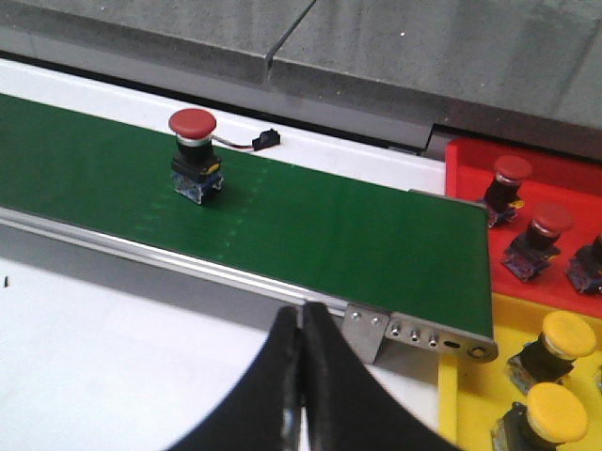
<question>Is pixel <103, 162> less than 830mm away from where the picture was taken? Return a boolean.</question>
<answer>True</answer>
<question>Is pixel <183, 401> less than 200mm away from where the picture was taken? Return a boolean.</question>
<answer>False</answer>
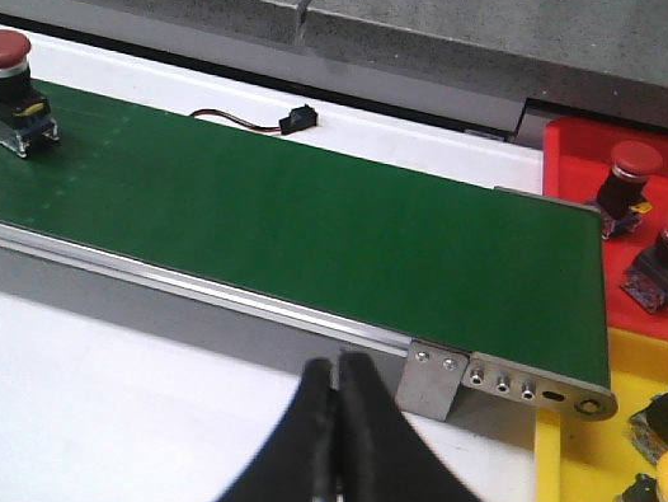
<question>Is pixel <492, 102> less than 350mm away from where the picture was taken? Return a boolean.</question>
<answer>False</answer>
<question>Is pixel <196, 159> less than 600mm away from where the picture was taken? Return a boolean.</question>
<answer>True</answer>
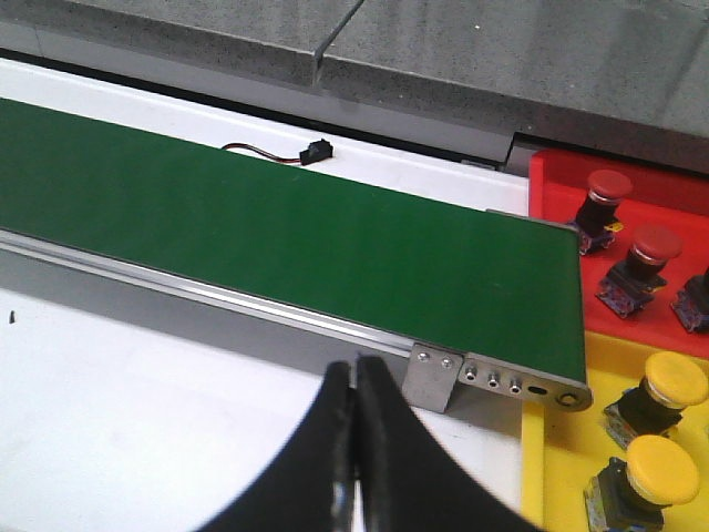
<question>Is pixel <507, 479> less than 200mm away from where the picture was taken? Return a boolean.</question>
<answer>False</answer>
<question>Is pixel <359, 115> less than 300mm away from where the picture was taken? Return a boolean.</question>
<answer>False</answer>
